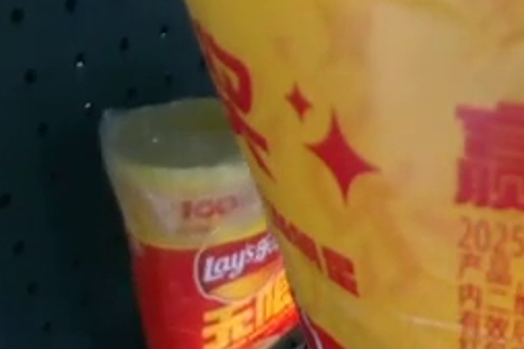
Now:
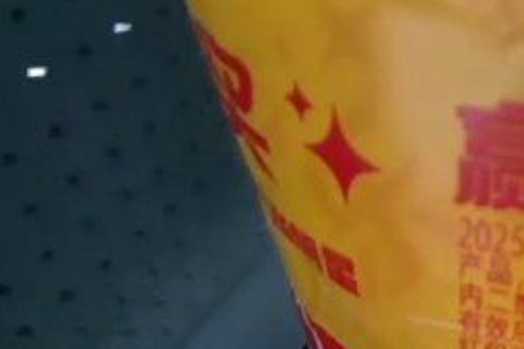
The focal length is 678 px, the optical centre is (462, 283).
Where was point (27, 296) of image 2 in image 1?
[6, 319]
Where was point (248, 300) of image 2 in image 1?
hidden
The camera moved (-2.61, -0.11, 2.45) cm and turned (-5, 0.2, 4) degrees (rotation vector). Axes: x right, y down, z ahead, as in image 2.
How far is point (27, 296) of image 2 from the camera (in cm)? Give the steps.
Match in image 1: (6, 319)
Lens distortion: too large to triangulate
Depth ≈ 28.5 cm
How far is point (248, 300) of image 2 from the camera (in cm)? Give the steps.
Match in image 1: hidden, so can't triangulate
Depth ≈ 44.8 cm
